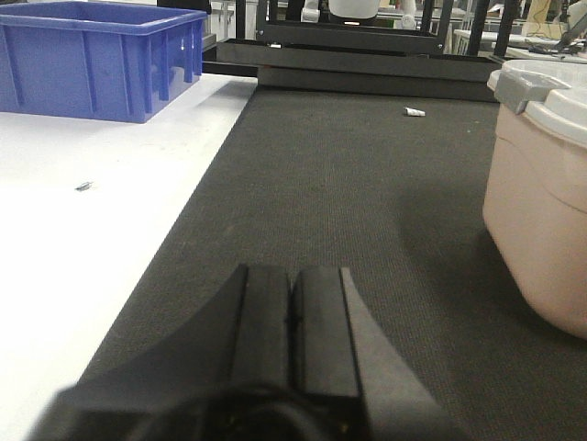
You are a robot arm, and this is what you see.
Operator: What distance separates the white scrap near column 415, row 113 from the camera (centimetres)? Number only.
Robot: 86.4
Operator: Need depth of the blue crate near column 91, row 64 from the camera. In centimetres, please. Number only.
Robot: 71.6
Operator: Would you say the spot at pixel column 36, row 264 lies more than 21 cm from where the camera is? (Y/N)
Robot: Y
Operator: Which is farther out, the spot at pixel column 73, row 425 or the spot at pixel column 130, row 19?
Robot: spot at pixel column 130, row 19
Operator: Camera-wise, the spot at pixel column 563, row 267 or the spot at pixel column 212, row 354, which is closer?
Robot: spot at pixel column 212, row 354
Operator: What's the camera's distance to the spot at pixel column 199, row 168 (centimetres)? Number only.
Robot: 59.3
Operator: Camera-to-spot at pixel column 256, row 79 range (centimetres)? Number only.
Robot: 107.6
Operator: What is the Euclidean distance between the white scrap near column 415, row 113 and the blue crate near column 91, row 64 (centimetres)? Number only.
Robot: 57.5
